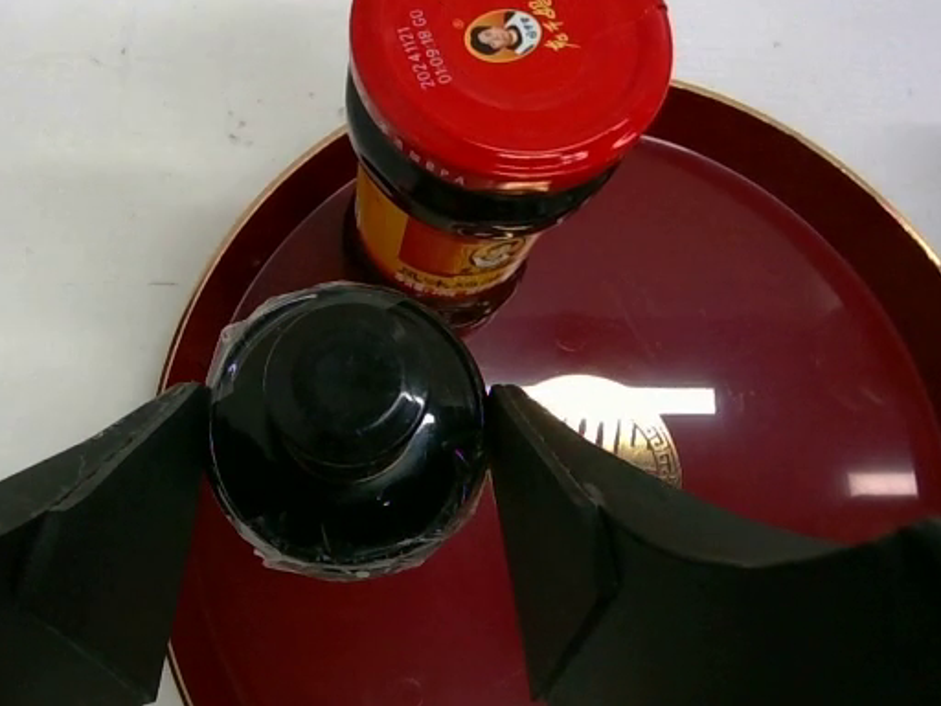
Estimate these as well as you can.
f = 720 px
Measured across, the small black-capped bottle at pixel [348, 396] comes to 2.1in.
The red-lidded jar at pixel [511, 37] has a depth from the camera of 5.6in.
